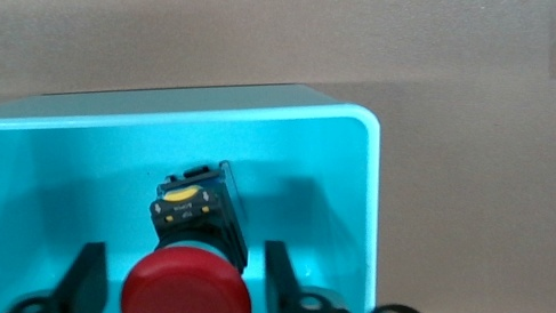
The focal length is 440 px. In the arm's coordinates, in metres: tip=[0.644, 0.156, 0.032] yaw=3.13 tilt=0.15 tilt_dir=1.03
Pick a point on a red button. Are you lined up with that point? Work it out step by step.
Red button: pixel (186, 309)
Going straight down, the gripper lands at: (185, 263)
Offset right in the picture: about 0.006 m
Offset up in the picture: about 0.011 m, ignoring height (the point only appears below the landing spot because of the viewpoint)
Picture right, in the arm's axes = (cos(yaw), sin(yaw)) = (cos(3.13), sin(3.13)) = (-1.000, 0.012)
Picture up, in the arm's axes = (-sin(yaw), cos(yaw)) = (-0.012, -1.000)
Move = offset right * picture right + offset up * picture up = 0.006 * (-1.000, 0.012) + 0.011 * (-0.012, -1.000) = (-0.006, -0.011) m
New position = tip + move = (0.644, 0.156) + (-0.006, -0.011) = (0.638, 0.145) m
Length of the move = sqrt((-0.006)^2 + (-0.011)^2) = 0.013 m
Lined up (within 0.02 m)? 0.013 < 0.02, so yes
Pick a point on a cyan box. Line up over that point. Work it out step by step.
Cyan box: pixel (131, 121)
Going straight down, the gripper lands at: (185, 263)
Offset right in the picture: about -0.010 m
Offset up in the picture: about 0.063 m
Picture right, in the arm's axes = (cos(yaw), sin(yaw)) = (cos(3.13), sin(3.13)) = (-1.000, 0.012)
Picture up, in the arm's axes = (-sin(yaw), cos(yaw)) = (-0.012, -1.000)
Move = offset right * picture right + offset up * picture up = -0.010 * (-1.000, 0.012) + 0.063 * (-0.012, -1.000) = (0.009, -0.063) m
New position = tip + move = (0.644, 0.156) + (0.009, -0.063) = (0.653, 0.093) m
Length of the move = sqrt(0.009^2 + (-0.063)^2) = 0.064 m
Lined up already (within 0.02 m)? 0.064 >= 0.02, so no
